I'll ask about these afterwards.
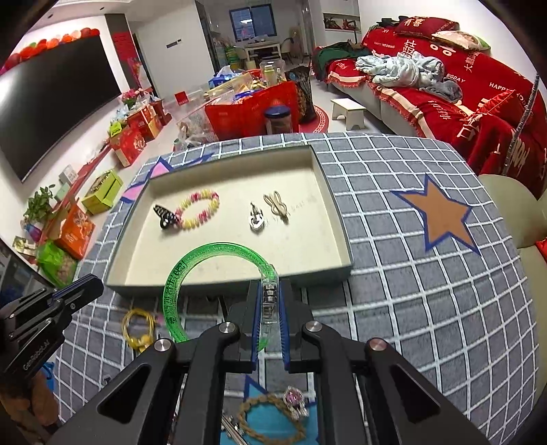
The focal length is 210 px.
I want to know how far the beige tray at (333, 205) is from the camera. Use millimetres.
Somewhere near 229 millimetres.

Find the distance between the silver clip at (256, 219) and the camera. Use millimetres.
About 262 millimetres from the camera.

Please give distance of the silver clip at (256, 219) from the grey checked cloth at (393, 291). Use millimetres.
181 millimetres

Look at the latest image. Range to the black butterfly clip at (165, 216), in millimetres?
I'd say 272 millimetres.

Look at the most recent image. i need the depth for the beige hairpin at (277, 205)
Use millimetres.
Roughly 269 millimetres.

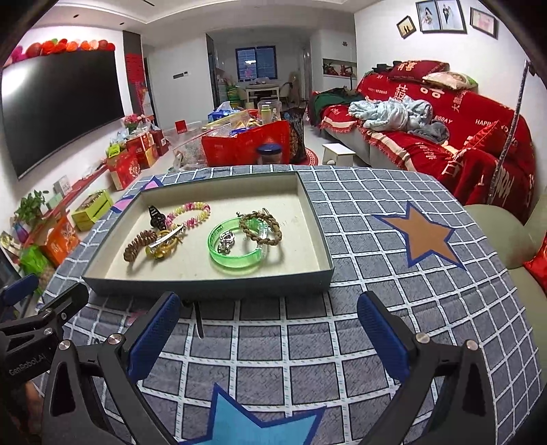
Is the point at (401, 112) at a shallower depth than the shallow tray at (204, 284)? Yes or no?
no

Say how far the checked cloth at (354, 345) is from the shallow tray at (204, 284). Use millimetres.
approx 143 millimetres

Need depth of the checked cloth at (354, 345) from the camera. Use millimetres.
153 millimetres.

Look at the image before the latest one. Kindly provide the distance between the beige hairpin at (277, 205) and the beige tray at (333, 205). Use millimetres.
My estimate is 74 millimetres.

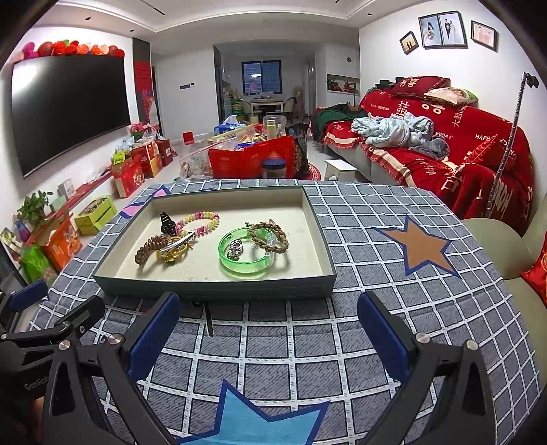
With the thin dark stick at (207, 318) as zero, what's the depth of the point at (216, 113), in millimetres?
3918 millimetres behind.

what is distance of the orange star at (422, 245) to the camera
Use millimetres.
Roughly 267 millimetres.

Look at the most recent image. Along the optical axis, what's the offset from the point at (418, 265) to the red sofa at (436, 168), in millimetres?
About 614 millimetres further away.

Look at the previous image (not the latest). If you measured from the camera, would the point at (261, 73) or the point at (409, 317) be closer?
The point at (409, 317) is closer to the camera.

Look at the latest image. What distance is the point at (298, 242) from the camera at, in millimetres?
I'd say 286 millimetres.

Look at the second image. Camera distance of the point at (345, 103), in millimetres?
I'd estimate 2189 millimetres.

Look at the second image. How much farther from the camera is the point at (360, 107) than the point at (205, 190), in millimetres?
The point at (360, 107) is farther by 1021 millimetres.

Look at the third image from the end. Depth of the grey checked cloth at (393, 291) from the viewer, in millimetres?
Around 183 millimetres.

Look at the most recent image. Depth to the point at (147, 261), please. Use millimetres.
Somewhere near 263 millimetres.

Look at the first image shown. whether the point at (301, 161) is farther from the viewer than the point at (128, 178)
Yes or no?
no

